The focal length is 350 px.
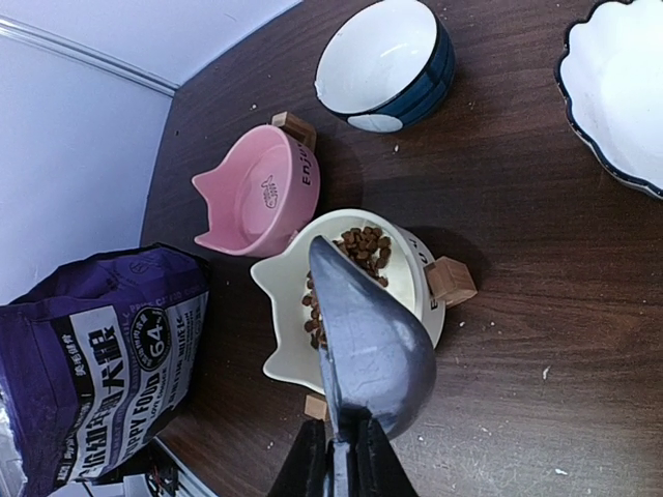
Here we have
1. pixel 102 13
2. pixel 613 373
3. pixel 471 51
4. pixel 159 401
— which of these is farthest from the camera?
pixel 102 13

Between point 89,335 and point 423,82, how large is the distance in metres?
0.312

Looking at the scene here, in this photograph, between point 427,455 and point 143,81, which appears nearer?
point 427,455

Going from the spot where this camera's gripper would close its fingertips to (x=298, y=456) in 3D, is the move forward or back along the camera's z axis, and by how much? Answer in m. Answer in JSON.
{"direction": "back", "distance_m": 0.022}

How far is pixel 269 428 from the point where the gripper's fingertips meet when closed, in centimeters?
27.4

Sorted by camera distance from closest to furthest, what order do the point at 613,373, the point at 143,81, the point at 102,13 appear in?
the point at 613,373, the point at 102,13, the point at 143,81

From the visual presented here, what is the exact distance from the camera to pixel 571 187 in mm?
190

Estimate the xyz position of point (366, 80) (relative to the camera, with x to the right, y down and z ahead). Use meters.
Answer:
(0.026, -0.146, 0.285)

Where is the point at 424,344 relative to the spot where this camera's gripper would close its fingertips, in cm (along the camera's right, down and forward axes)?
(2.4, -2.6, 0.6)

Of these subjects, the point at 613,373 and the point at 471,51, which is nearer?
the point at 613,373

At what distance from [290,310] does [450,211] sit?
0.144 metres

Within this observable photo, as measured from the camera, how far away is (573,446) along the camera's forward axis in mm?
158

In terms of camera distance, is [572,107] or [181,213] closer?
[572,107]

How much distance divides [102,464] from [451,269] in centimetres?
36.7

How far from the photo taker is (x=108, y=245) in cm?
64.3

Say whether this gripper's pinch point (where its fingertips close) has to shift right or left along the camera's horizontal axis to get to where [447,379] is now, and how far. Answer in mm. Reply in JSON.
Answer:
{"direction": "right", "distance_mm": 74}

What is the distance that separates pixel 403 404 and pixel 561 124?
0.702 ft

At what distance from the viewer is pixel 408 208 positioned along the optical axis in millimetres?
268

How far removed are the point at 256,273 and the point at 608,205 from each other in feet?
0.807

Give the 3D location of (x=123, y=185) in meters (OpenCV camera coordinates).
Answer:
(-0.469, -0.133, 0.670)

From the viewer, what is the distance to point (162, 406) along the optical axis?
329mm

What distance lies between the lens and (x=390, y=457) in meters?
0.067

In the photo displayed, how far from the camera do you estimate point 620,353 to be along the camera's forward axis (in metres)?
0.154

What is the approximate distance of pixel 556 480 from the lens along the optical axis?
0.516ft

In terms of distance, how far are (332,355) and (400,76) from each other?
261mm

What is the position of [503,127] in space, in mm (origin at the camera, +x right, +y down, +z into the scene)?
(121, -86, 226)

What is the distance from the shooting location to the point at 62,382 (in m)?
0.190
